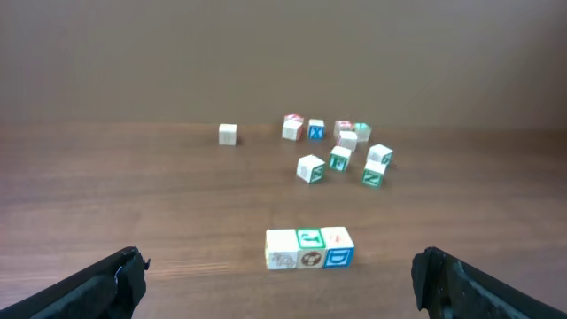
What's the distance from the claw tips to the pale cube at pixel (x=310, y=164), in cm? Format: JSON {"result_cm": 35.7}
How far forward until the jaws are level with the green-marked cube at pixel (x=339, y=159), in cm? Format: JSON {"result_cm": 36.7}
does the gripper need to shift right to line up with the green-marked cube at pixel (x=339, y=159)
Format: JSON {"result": true}
